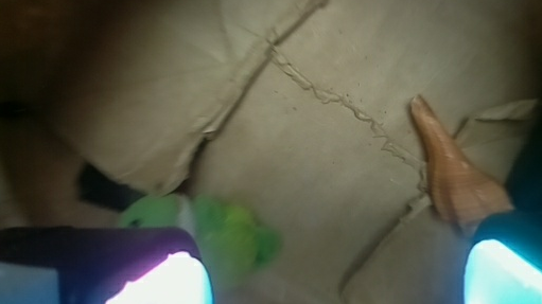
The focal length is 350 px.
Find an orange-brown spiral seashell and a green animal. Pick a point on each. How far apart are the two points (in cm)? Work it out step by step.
Orange-brown spiral seashell: pixel (450, 170), depth ≈ 16.3 cm
Green animal: pixel (227, 231), depth ≈ 15.3 cm
Offset across the image ≈ 10.5 cm
Depth offset = 16.3 − 15.3 = 1.0 cm
Total distance = √(offset across the image² + depth offset²) = √(10.5² + 1.0²) = 10.5 cm
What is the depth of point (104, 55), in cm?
16.9
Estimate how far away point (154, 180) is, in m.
0.15
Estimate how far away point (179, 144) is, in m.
0.16
